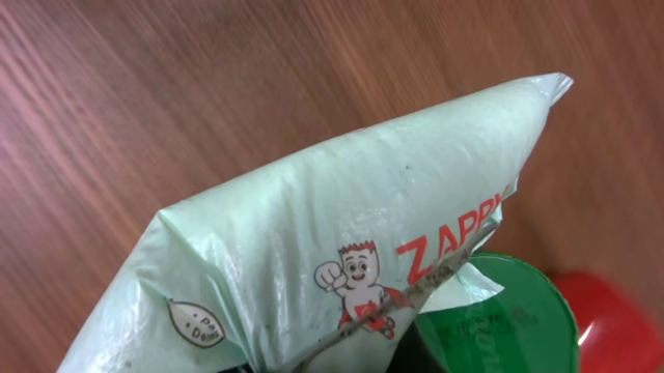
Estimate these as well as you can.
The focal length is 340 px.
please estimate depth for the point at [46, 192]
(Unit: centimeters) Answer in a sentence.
The distance between the lens and the point at [46, 192] is 17.4 cm.
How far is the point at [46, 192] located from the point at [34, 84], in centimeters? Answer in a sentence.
The actual distance between the point at [46, 192] and the point at [34, 84] is close to 5.5 cm.
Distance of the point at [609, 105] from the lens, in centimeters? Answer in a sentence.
The camera sees the point at [609, 105] at a depth of 20.8 cm.
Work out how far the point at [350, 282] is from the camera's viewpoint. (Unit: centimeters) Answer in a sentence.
The camera is separated from the point at [350, 282] by 7.8 cm.
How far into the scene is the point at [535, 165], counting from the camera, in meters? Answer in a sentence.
In this image, the depth of the point at [535, 165] is roughly 0.207 m.
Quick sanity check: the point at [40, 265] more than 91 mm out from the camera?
Yes.
